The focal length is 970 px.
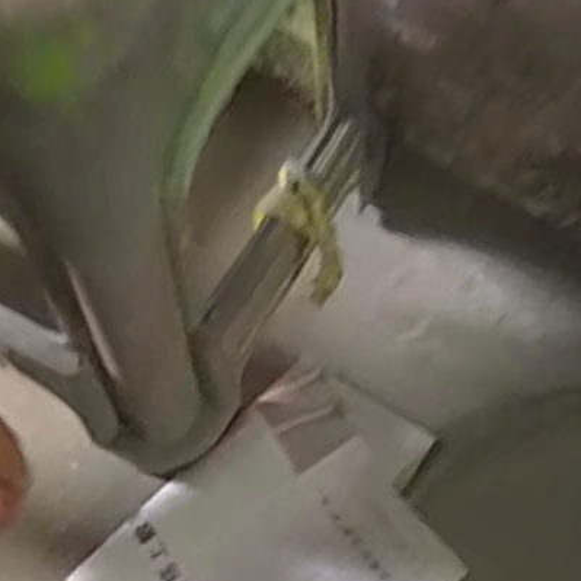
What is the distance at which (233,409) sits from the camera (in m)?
0.830

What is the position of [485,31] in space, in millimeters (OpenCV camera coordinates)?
(158, -215, 815)

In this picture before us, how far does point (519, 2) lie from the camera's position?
30.31 inches

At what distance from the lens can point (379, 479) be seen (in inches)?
33.42

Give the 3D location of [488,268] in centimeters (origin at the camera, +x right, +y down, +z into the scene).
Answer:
(18.4, -2.2, 95.1)

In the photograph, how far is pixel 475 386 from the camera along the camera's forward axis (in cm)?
92.1

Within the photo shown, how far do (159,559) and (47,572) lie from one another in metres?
0.108

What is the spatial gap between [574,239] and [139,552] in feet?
1.616

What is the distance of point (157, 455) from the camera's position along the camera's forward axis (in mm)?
785

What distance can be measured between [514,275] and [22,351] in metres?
0.482

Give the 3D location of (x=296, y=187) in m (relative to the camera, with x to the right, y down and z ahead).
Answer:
(0.003, -0.081, 0.754)

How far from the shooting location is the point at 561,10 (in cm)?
75.7

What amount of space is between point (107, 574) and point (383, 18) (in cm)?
53.0

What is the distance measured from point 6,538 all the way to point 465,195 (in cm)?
53.6

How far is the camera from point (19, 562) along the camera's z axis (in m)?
0.833

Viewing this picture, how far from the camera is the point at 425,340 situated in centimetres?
92.7

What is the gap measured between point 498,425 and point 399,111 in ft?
1.002

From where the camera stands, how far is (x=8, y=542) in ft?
2.742
